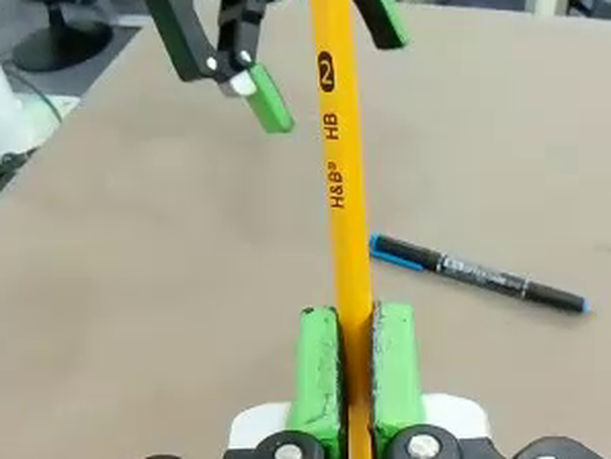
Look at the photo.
### Give me the direct distance from the spot at pixel (x=160, y=304) to the spot at pixel (x=595, y=425). (Unit: metres) Round it.
0.25 m

### Who's closer to the camera, the spot at pixel (x=107, y=343) or the spot at pixel (x=263, y=42)?
The spot at pixel (x=107, y=343)

### What's the additional depth of the spot at pixel (x=544, y=263) compared with the spot at pixel (x=595, y=425), in metres? Round it.
0.09 m

